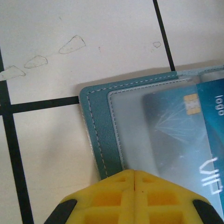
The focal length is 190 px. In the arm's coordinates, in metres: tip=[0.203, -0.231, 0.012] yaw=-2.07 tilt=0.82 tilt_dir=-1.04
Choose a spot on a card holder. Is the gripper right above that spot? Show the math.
Card holder: at (97, 130)
Spot straight below the gripper: (127, 178)
Gap right in the picture ≈ -0.019 m
Gap up in the picture ≈ 0.025 m
Picture right, in the arm's axes = (cos(yaw), sin(yaw)) = (cos(-2.07), sin(-2.07)) = (-0.479, -0.878)
Picture up, in the arm's axes = (-sin(yaw), cos(yaw)) = (0.878, -0.479)
Move = gap right × picture right + gap up × picture up = -0.019 × (-0.479, -0.878) + 0.025 × (0.878, -0.479) = (0.031, 0.005) m
Target = tip + move = (0.203, -0.231) + (0.031, 0.005) = (0.234, -0.226) m
Length of the move = √(0.031² + 0.005²) = 0.031 m
Lined up (within 0.02 m)? 0.031 ≥ 0.02, so no
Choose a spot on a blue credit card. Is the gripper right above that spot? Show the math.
Blue credit card: at (191, 149)
Spot straight below the gripper: (127, 178)
Gap right in the picture ≈ 0.033 m
Gap up in the picture ≈ 0.015 m
Picture right, in the arm's axes = (cos(yaw), sin(yaw)) = (cos(-2.07), sin(-2.07)) = (-0.479, -0.878)
Picture up, in the arm's axes = (-sin(yaw), cos(yaw)) = (0.878, -0.479)
Move = gap right × picture right + gap up × picture up = 0.033 × (-0.479, -0.878) + 0.015 × (0.878, -0.479) = (-0.003, -0.036) m
Target = tip + move = (0.203, -0.231) + (-0.003, -0.036) = (0.200, -0.267) m
Length of the move = √((-0.003)² + (-0.036)²) = 0.036 m
Lined up (within 0.02 m)? 0.036 ≥ 0.02, so no
